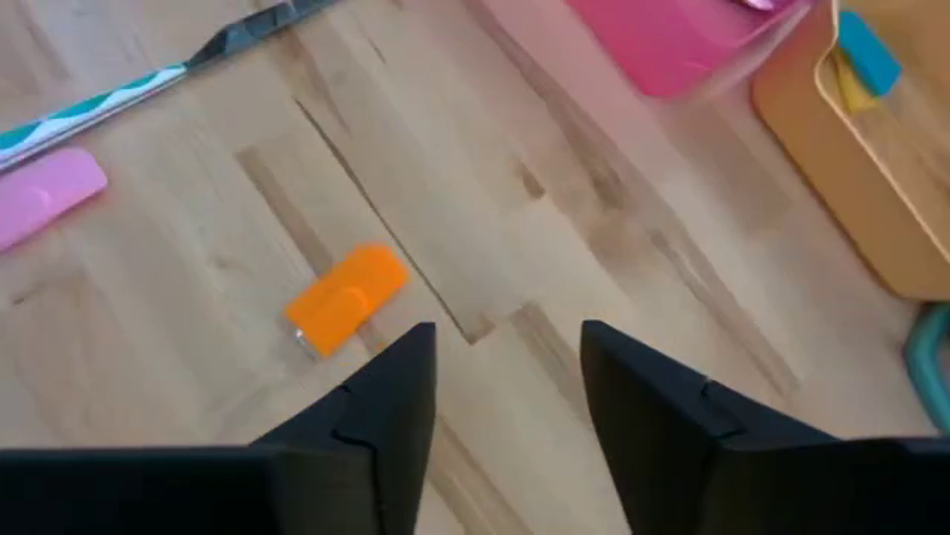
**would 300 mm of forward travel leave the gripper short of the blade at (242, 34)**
no

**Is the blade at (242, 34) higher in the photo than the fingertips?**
Yes.

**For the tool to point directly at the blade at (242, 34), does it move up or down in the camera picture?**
Shift up.

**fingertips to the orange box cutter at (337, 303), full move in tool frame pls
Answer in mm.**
It's 78 mm left, 47 mm down and 123 mm forward.

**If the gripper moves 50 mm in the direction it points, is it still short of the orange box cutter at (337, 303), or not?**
yes

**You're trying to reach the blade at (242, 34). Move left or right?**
My answer: left.

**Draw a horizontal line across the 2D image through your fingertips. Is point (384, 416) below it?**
Yes.

